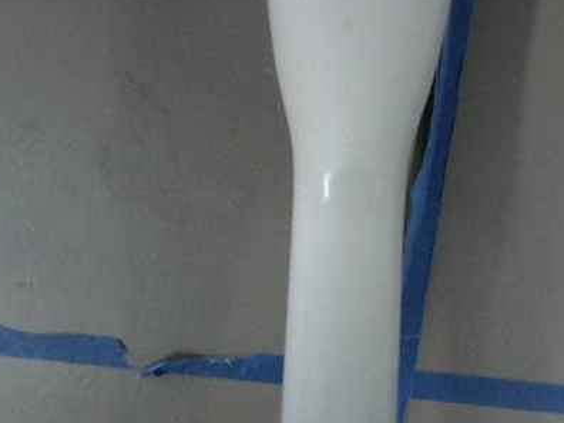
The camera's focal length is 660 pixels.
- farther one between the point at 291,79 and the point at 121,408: the point at 121,408
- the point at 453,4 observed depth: 17.6 centimetres
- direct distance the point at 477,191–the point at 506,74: 3.3 centimetres
